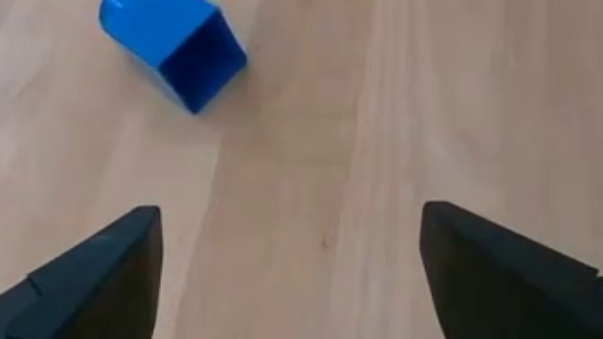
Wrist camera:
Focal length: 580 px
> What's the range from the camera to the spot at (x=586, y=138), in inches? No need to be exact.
The spot at (x=586, y=138) sits about 7 in away.
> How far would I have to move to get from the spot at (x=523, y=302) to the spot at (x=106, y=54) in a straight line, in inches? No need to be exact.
That's roughly 9 in.
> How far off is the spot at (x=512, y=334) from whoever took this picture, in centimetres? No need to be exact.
8 cm.
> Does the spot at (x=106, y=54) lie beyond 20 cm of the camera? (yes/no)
Yes.
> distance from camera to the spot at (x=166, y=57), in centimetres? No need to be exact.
Maybe 20 cm.
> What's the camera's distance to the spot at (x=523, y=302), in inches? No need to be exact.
It's 3 in away.
